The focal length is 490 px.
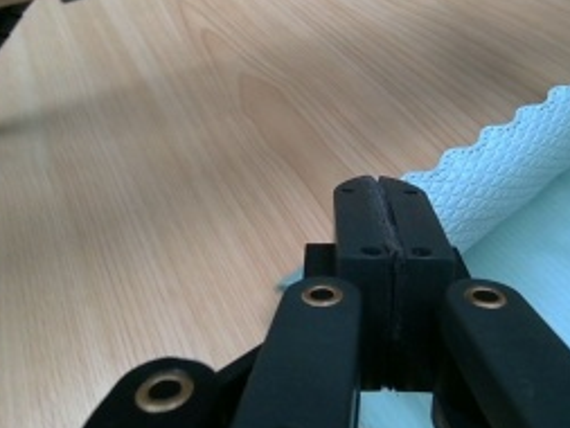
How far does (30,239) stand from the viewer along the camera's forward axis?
8.26 inches

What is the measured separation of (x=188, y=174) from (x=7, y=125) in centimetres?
11.2

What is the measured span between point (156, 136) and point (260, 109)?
2.03 inches

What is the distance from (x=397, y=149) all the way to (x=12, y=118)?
201mm

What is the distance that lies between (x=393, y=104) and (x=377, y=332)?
0.571 feet

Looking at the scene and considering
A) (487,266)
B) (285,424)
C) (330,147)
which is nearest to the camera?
(285,424)

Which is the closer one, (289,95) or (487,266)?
(487,266)

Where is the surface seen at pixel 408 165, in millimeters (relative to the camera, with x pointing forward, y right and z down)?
(206, 54, -21)

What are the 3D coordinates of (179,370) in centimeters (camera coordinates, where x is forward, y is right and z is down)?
(6.3, -1.3, 2.0)

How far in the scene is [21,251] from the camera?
20.7cm

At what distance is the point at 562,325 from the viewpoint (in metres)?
0.149

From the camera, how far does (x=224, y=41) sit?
0.291m

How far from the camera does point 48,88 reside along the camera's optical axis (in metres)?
0.283

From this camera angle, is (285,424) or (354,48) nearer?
(285,424)

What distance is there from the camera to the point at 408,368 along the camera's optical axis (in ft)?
0.261

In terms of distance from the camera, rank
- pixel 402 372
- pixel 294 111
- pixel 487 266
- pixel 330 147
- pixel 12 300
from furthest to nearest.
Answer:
pixel 294 111, pixel 330 147, pixel 12 300, pixel 487 266, pixel 402 372

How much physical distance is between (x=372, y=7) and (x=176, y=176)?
0.551 ft

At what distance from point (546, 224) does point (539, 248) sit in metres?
0.013

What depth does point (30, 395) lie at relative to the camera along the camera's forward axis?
0.166 metres

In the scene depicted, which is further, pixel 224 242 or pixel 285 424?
pixel 224 242

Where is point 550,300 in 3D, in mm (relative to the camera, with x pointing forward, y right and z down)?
(156, 89, 29)

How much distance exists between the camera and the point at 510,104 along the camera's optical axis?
0.729 feet

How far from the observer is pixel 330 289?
0.245 ft
